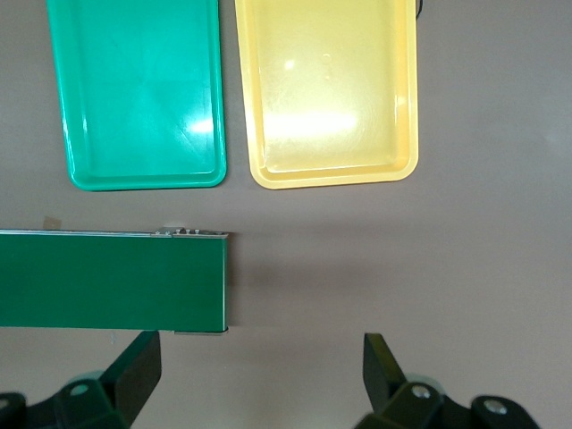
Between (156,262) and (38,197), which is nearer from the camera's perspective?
(156,262)

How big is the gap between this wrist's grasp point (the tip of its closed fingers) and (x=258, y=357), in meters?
0.493

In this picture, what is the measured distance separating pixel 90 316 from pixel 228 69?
442 mm

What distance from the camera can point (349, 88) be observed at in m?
0.549

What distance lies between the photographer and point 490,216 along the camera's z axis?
1.900 ft

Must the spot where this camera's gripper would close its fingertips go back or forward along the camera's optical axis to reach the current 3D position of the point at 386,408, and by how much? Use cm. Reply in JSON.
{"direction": "back", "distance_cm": 6.5}

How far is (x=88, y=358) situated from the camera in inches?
24.12

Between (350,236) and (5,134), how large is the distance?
1.941 ft

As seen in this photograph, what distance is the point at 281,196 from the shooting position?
22.62 inches

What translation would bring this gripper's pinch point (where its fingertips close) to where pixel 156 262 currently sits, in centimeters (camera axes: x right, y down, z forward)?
(-18.8, 1.0, 35.8)

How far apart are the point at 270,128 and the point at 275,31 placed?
5.82 inches

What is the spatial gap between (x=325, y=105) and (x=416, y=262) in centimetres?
30.4

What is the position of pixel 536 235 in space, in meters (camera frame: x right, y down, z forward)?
(0.423, 0.033, 0.584)

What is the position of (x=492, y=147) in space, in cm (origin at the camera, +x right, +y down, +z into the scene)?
(33.4, -11.3, 56.2)

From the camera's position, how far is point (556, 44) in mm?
539

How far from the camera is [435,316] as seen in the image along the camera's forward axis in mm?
605

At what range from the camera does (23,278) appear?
523mm

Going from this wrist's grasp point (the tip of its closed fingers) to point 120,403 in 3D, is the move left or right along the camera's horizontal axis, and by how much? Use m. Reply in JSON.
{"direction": "left", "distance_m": 0.046}

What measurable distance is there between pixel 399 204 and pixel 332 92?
0.701ft

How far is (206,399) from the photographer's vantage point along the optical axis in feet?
2.059

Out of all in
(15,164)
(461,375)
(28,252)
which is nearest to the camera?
(28,252)

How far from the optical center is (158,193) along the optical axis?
1.882 feet

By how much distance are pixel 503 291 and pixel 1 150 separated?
88.2cm

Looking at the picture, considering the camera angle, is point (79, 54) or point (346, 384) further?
point (346, 384)

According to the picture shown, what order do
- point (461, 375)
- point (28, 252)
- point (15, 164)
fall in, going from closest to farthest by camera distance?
point (28, 252) → point (15, 164) → point (461, 375)

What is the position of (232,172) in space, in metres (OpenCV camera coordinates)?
(-0.091, -0.071, 0.569)

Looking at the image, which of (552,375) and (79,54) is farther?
(552,375)
